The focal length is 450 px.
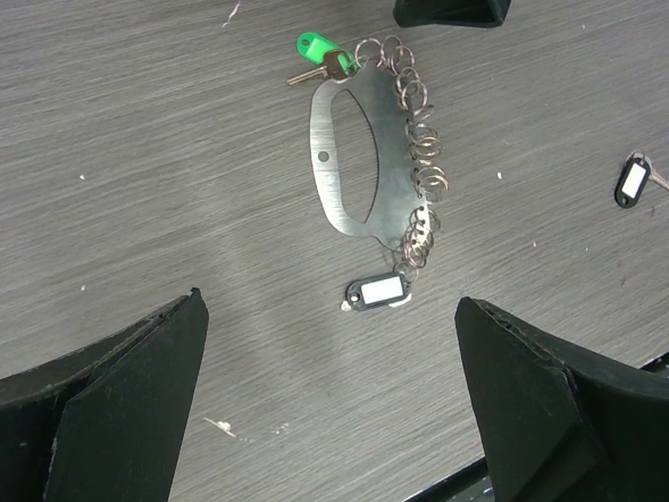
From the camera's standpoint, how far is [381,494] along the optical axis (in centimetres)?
30.2

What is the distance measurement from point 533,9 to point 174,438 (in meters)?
0.43

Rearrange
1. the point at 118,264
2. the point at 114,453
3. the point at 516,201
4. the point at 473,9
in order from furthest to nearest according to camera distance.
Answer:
the point at 516,201, the point at 118,264, the point at 473,9, the point at 114,453

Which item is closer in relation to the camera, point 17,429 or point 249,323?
point 17,429

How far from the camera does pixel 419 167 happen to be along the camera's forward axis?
341mm

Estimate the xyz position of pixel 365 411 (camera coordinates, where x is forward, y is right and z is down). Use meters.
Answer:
(0.308, 0.021, 0.111)

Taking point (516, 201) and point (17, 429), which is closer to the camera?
point (17, 429)

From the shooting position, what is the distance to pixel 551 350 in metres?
0.10

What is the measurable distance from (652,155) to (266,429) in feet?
1.31

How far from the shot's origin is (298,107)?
330mm

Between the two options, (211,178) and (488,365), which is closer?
(488,365)

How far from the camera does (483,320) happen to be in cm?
12.8

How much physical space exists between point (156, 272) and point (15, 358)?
0.311 feet

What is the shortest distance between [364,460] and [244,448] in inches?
3.20

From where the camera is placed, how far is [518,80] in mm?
373

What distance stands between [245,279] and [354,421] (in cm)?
12.3

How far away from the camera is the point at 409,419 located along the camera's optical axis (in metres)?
0.31

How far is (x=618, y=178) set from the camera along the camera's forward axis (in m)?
0.38

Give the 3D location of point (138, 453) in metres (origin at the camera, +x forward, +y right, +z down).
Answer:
(0.099, -0.044, 0.045)

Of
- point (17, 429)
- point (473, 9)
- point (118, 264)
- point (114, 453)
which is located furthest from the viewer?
point (118, 264)

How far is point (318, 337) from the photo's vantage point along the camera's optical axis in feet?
1.01

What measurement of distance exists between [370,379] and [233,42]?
263 mm

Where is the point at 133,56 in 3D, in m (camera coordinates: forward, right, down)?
(0.312, -0.140, -0.136)
